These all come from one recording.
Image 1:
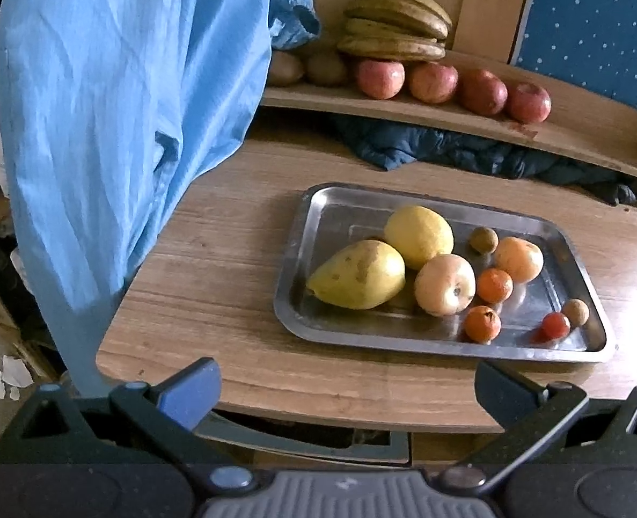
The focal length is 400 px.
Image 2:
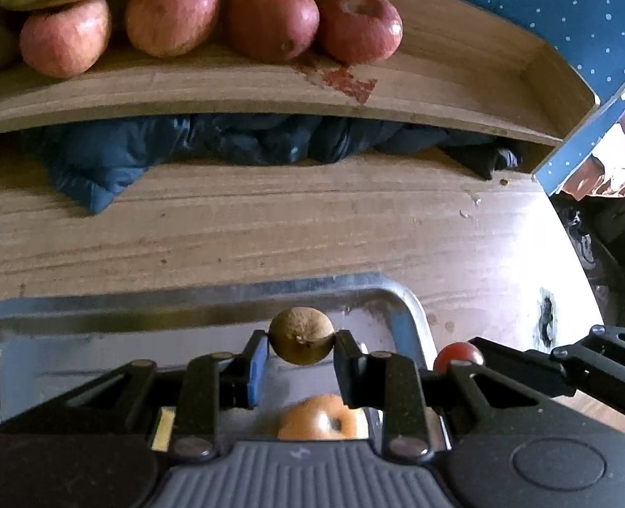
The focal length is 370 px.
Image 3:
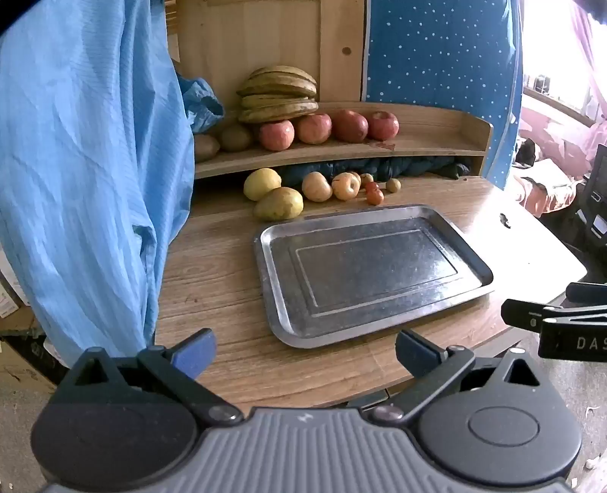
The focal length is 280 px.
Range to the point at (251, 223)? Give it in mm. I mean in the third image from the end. approx. 389 millimeters
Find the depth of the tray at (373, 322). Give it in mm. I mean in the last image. approx. 273 millimeters
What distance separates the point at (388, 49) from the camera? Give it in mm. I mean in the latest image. approx. 434 millimeters
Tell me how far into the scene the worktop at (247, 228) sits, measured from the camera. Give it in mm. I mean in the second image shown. approx. 255 millimeters
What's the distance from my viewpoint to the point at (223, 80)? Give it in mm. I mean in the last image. approx. 422 millimeters
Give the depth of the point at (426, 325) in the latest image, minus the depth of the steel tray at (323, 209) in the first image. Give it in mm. -128 millimeters
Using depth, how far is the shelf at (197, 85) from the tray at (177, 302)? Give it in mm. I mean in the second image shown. approx. 140 millimeters
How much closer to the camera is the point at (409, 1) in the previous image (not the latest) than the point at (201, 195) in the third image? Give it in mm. 215 millimeters
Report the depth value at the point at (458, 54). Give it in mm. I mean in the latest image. approx. 446 millimeters
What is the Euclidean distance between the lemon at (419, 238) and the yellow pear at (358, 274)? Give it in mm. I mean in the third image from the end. approx. 72 millimeters
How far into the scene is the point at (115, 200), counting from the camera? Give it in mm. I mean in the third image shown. approx. 213 millimeters
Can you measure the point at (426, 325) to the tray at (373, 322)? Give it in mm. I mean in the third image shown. approx. 65 millimeters
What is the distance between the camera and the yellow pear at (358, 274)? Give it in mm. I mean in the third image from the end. approx. 286 millimeters
